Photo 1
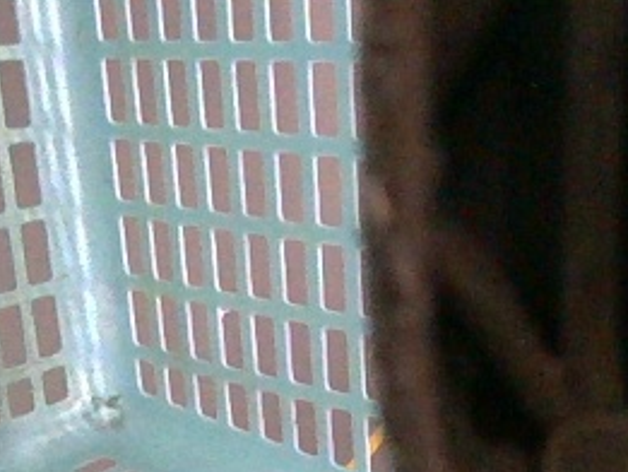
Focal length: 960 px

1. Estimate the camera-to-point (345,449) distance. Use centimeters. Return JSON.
{"result_cm": 28.9}
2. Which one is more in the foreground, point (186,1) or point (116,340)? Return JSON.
{"result": "point (186,1)"}
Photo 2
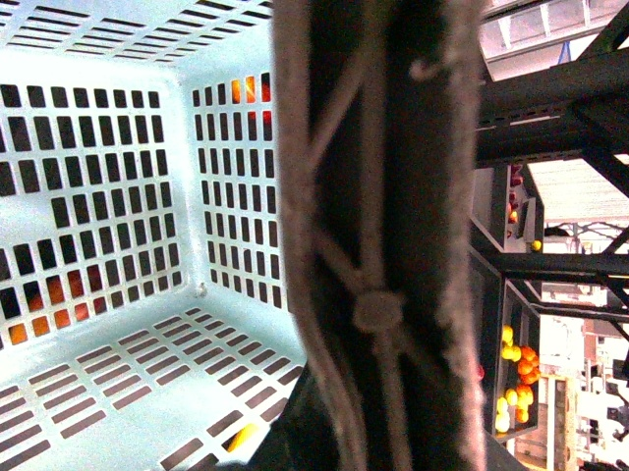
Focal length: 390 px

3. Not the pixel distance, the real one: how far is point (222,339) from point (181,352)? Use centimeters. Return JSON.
{"result_cm": 3.2}
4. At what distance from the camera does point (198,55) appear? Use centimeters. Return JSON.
{"result_cm": 26.7}
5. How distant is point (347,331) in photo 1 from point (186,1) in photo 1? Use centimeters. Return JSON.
{"result_cm": 10.6}
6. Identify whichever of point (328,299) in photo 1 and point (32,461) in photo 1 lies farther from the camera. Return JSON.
{"result": "point (32,461) in photo 1"}
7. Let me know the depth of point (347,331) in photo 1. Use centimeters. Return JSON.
{"result_cm": 27.9}
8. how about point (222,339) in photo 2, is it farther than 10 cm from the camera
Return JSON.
{"result": true}
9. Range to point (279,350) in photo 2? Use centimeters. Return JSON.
{"result_cm": 29.9}
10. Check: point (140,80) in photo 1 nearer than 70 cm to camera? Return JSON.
{"result": true}
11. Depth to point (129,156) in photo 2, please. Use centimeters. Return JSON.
{"result_cm": 29.3}
